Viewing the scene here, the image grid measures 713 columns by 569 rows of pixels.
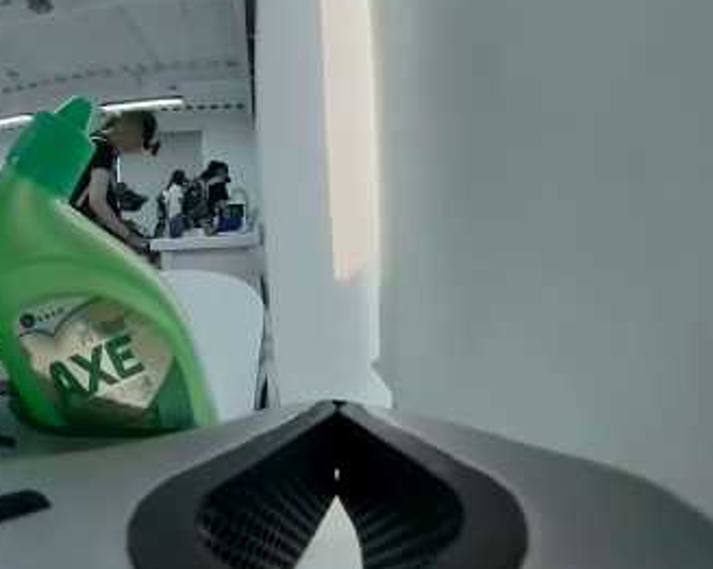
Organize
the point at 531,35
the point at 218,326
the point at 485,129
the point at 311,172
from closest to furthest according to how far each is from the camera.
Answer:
the point at 531,35 → the point at 485,129 → the point at 311,172 → the point at 218,326

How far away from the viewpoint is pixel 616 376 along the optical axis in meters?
0.155

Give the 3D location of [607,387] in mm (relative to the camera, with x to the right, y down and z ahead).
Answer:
(141, 61, 161)

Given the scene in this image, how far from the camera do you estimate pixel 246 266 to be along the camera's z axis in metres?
1.447

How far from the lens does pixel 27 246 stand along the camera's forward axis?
85 millimetres

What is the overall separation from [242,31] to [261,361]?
3.301 m

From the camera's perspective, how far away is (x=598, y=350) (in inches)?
6.54

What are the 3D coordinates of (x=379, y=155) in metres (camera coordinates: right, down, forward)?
(0.035, -0.187, 0.454)

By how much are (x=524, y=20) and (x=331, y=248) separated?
1.258 ft

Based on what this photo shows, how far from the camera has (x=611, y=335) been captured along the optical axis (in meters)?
0.157

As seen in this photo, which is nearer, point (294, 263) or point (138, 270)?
point (138, 270)

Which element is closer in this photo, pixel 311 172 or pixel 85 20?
pixel 311 172

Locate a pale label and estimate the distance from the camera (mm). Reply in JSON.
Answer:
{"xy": [96, 361], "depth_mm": 107}

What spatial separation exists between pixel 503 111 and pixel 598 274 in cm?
13.3

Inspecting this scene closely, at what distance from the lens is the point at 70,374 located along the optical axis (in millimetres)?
102

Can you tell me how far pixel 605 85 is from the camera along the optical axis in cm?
13.2

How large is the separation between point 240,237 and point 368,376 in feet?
3.500

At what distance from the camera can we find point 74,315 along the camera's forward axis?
9.8 cm
